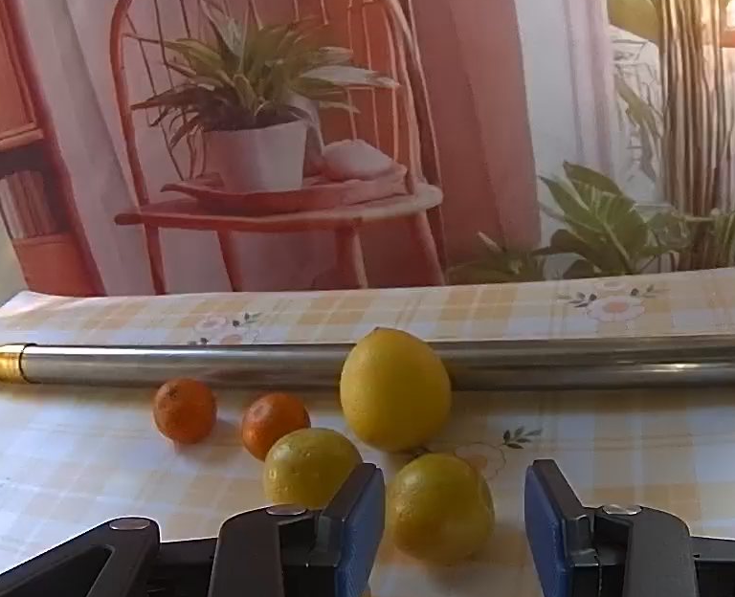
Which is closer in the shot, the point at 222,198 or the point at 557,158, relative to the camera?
the point at 557,158

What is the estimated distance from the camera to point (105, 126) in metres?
0.897

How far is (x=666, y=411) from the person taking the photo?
1.117 feet

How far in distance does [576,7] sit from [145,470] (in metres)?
0.563

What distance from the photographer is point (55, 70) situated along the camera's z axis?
0.878m

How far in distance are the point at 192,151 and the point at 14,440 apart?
51.4 cm

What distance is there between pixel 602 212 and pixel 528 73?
0.171 meters

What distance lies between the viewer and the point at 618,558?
9.0cm

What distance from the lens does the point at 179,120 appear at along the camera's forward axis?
0.858 metres

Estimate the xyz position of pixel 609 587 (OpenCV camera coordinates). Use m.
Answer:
(0.033, 0.041, 0.090)

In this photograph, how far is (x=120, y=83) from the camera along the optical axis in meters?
0.858

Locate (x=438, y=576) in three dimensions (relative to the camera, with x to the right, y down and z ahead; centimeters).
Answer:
(2.8, 11.7, 28.5)

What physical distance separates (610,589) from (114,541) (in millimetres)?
68

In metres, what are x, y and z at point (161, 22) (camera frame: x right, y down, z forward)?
(-0.255, -0.329, 0.796)

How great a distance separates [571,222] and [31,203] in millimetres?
781

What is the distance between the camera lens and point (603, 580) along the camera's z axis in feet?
0.298

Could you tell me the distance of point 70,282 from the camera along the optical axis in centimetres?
105.5

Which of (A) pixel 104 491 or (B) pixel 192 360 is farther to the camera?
(B) pixel 192 360

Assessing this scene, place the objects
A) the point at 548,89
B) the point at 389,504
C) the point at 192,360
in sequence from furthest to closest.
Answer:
the point at 548,89
the point at 192,360
the point at 389,504

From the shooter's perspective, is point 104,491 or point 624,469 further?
point 104,491

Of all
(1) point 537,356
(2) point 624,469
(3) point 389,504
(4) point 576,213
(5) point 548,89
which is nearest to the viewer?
(3) point 389,504

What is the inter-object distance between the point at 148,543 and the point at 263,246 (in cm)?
83.3

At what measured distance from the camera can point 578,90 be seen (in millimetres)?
685
